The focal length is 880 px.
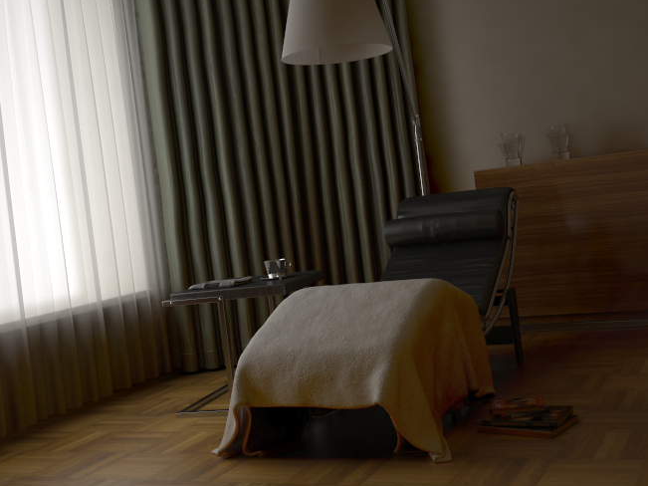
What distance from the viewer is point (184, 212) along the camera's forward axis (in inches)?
187

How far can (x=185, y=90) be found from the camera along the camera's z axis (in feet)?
15.3

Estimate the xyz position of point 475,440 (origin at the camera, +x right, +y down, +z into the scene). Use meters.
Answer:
(0.50, 0.65, 2.89)

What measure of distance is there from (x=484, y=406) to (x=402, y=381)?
0.65 m

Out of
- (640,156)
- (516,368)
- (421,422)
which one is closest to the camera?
(421,422)

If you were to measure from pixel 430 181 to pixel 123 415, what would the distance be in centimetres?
232

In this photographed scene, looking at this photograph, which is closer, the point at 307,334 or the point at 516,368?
the point at 307,334

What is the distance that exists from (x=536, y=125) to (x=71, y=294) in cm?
268

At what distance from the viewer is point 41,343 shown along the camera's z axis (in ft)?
13.0

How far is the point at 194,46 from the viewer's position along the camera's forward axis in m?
4.66

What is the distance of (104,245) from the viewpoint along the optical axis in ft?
14.3

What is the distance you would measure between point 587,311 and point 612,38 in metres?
1.52

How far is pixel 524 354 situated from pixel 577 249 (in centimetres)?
73

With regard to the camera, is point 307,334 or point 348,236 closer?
point 307,334

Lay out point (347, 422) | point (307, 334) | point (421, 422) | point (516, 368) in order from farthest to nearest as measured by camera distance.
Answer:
point (516, 368) → point (347, 422) → point (307, 334) → point (421, 422)

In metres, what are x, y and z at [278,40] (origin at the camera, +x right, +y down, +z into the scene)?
(-0.25, -1.12, 4.83)

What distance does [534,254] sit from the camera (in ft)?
15.2

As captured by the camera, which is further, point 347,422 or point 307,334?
point 347,422

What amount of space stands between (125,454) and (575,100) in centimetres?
308

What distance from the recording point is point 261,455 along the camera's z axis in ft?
9.96

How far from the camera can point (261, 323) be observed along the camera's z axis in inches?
189

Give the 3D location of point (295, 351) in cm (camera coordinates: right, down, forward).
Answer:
(-9, 36, 294)

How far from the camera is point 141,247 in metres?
4.54
